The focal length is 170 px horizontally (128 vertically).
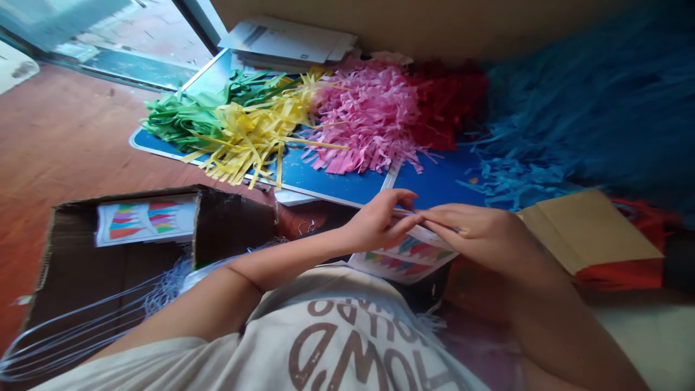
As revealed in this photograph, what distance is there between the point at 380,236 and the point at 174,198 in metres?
0.563

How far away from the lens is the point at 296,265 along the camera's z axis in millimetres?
247

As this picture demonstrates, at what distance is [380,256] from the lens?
0.313m

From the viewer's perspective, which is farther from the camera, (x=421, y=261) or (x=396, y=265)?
(x=396, y=265)

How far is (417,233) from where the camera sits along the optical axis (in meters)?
0.234

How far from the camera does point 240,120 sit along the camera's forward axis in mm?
354

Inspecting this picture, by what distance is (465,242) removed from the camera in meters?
0.186

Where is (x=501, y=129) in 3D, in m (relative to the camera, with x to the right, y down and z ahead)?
(0.342, -0.200, 0.392)

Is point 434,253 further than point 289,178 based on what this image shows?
No

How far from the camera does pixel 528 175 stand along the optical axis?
38.2cm

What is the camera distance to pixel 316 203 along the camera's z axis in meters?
0.889

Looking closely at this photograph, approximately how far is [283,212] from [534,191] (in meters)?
0.905

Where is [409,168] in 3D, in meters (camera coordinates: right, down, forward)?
(0.132, -0.080, 0.392)

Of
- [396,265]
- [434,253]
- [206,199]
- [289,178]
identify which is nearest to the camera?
[434,253]

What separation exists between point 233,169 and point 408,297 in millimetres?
518

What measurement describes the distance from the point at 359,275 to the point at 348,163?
0.317 meters

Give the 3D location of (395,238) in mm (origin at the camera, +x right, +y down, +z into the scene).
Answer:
(55, 73, 216)

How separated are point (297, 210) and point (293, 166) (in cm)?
54.9

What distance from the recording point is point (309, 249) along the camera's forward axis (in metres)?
0.238

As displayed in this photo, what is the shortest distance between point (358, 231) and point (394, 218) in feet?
0.186

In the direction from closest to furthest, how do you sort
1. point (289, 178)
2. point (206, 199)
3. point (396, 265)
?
point (396, 265), point (289, 178), point (206, 199)

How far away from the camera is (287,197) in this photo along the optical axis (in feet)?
2.721
